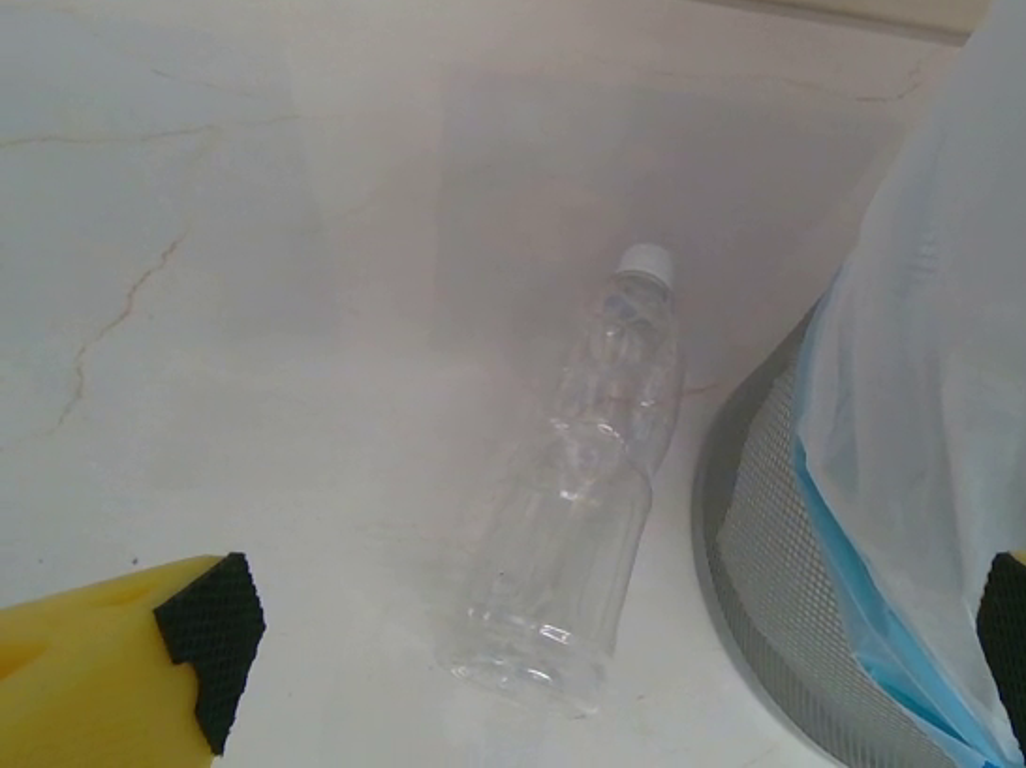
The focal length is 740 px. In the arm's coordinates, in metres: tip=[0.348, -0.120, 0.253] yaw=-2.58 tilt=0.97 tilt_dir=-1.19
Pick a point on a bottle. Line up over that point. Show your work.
Bottle: at (536, 618)
Where the gripper would land: (470, 674)
Gap right in the picture ≈ 0.017 m
Gap up in the picture ≈ 0.014 m
Picture right, in the arm's axes = (cos(yaw), sin(yaw)) = (cos(-2.58), sin(-2.58)) = (-0.846, -0.533)
Picture up, in the arm's axes = (-sin(yaw), cos(yaw)) = (0.533, -0.846)
Move = gap right * picture right + gap up * picture up = 0.017 * (-0.846, -0.533) + 0.014 * (0.533, -0.846) = (-0.007, -0.021) m
New position = tip + move = (0.348, -0.120) + (-0.007, -0.021) = (0.341, -0.141) m
Distance to move = sqrt((-0.007)^2 + (-0.021)^2) = 0.022 m
Lined up before the move (within 0.02 m)? 0.022 >= 0.02, so no
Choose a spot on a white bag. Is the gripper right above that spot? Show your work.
White bag: at (1000, 384)
Where the gripper would land: (470, 674)
Gap right in the picture ≈ 0.070 m
Gap up in the picture ≈ 0.035 m
Picture right, in the arm's axes = (cos(yaw), sin(yaw)) = (cos(-2.58), sin(-2.58)) = (-0.846, -0.533)
Picture up, in the arm's axes = (-sin(yaw), cos(yaw)) = (0.533, -0.846)
Move = gap right * picture right + gap up * picture up = 0.070 * (-0.846, -0.533) + 0.035 * (0.533, -0.846) = (-0.041, -0.067) m
New position = tip + move = (0.348, -0.120) + (-0.041, -0.067) = (0.307, -0.187) m
Distance to move = sqrt((-0.041)^2 + (-0.067)^2) = 0.079 m
Lined up (within 0.02 m)? 0.079 >= 0.02, so no
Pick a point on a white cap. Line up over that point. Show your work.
White cap: at (641, 260)
Where the gripper would land: (470, 674)
Gap right in the picture ≈ 0.066 m
Gap up in the picture ≈ 0.180 m
Picture right, in the arm's axes = (cos(yaw), sin(yaw)) = (cos(-2.58), sin(-2.58)) = (-0.846, -0.533)
Picture up, in the arm's axes = (-sin(yaw), cos(yaw)) = (0.533, -0.846)
Move = gap right * picture right + gap up * picture up = 0.066 * (-0.846, -0.533) + 0.180 * (0.533, -0.846) = (0.040, -0.187) m
New position = tip + move = (0.348, -0.120) + (0.040, -0.187) = (0.388, -0.307) m
Distance to move = sqrt(0.040^2 + (-0.187)^2) = 0.191 m
Lined up before the move (within 0.02 m)? 0.191 >= 0.02, so no
